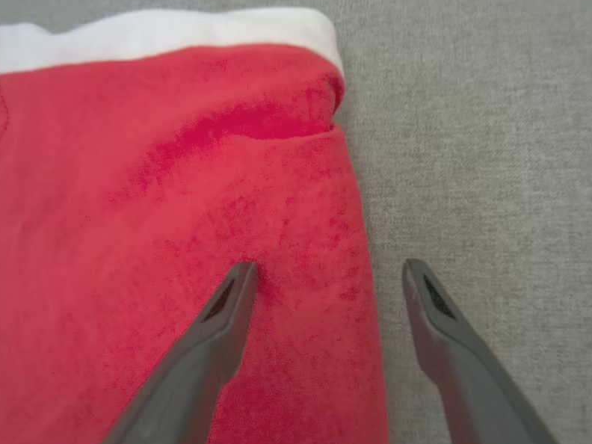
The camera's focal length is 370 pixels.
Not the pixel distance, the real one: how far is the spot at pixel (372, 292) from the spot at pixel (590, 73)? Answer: 11.3 cm.
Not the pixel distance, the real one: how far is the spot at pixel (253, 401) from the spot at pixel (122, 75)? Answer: 13.9 cm.
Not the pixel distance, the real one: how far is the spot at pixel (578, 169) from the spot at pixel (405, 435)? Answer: 10.7 cm.
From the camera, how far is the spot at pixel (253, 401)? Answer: 10.9 cm.
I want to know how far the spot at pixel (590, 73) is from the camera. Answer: 12.4 cm.
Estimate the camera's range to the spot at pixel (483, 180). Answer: 12.3 cm.
